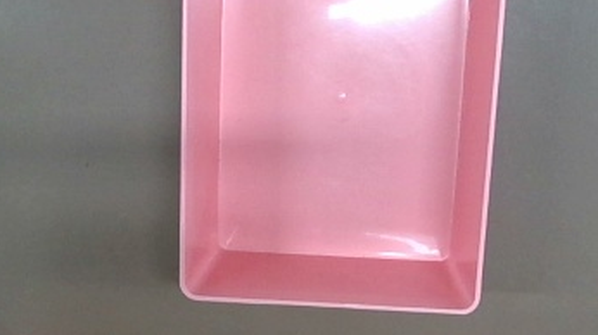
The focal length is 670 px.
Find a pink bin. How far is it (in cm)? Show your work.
Pixel: (199, 80)
Edge pixels: (182, 93), (496, 107)
Size in the image = √((496 - 182)² + (107 - 93)²) = 314 px
Actual size ≈ 24.4 cm
Distance from the camera = focal length · actual size / size in the image = 670 · 24.4 / 314 = 52.1 cm
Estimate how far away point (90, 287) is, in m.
0.641
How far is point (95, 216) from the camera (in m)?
0.630
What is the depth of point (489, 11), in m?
0.528
